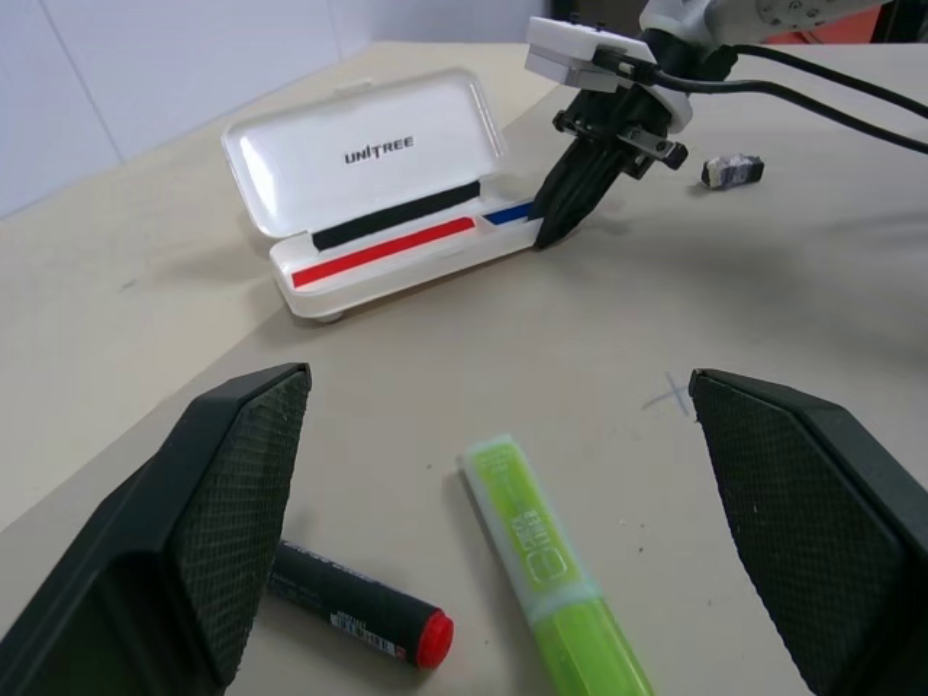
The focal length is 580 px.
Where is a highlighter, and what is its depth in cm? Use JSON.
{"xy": [544, 582], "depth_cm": 18.1}
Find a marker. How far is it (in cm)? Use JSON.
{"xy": [357, 608], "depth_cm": 18.3}
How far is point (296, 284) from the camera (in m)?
0.352
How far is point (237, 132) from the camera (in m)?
0.371
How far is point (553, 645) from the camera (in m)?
0.166
